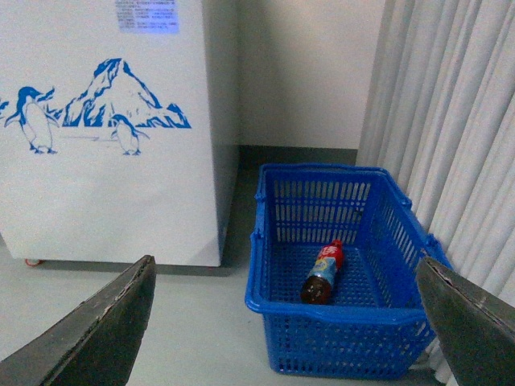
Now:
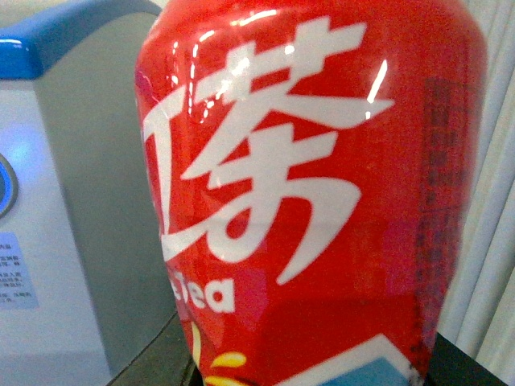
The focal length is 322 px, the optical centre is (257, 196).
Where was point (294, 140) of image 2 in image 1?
out of view
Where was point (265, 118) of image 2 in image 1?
out of view
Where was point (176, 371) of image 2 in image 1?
out of view
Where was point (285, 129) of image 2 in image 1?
out of view
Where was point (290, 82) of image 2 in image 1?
out of view
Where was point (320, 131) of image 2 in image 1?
out of view
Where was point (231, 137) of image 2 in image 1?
out of view
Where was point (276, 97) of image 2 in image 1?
out of view
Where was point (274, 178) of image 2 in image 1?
out of view
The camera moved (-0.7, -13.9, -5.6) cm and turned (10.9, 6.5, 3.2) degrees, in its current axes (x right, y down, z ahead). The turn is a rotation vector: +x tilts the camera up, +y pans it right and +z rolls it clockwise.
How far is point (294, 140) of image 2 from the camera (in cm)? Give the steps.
In image 1: out of view, so can't triangulate
Estimated depth ≈ 5.8 cm
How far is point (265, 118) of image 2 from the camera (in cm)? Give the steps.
In image 1: out of view, so can't triangulate
Estimated depth ≈ 5.8 cm
